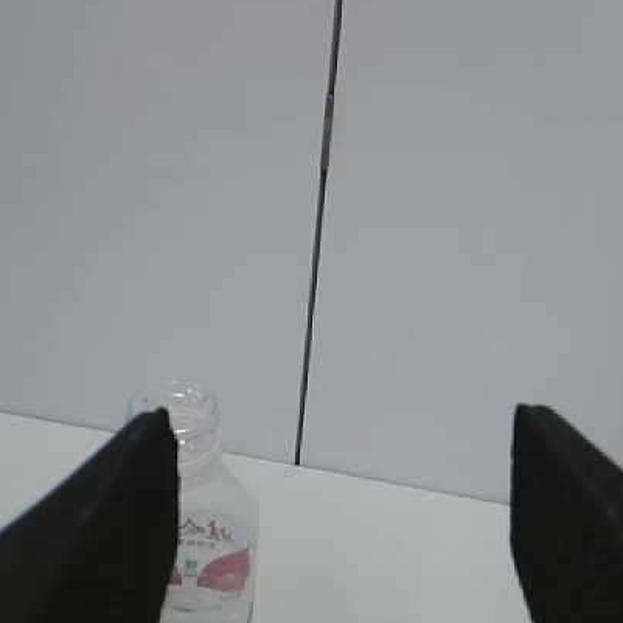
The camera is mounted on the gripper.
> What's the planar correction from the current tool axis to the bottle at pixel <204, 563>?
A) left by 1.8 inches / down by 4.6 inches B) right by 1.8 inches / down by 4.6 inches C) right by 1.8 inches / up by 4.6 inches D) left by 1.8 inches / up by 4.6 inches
A
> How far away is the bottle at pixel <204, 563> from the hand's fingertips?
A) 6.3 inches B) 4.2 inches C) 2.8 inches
A
